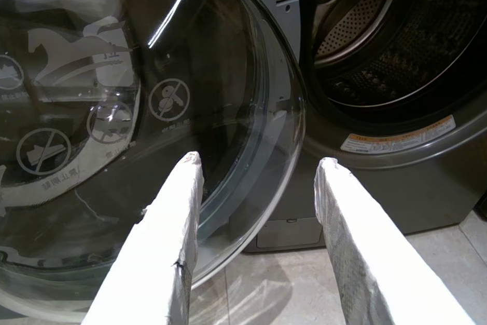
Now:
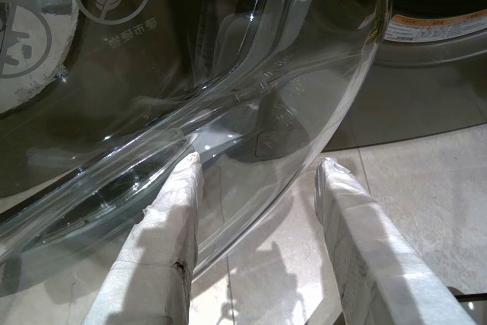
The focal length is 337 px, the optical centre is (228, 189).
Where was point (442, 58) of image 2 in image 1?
[393, 164]
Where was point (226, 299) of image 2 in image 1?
out of view
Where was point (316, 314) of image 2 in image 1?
out of view
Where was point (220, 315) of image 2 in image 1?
out of view
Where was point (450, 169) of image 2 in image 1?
[431, 263]
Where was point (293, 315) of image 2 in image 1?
out of view
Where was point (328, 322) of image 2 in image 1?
out of view
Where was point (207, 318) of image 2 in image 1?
out of view
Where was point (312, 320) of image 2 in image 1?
out of view
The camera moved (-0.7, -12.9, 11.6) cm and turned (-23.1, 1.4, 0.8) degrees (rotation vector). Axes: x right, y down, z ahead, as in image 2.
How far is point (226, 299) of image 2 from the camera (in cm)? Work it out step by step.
In image 1: out of view, so can't triangulate
Depth by eye ≈ 71.8 cm
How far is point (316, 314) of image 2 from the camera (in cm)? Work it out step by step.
In image 1: out of view, so can't triangulate
Depth by eye ≈ 69.5 cm
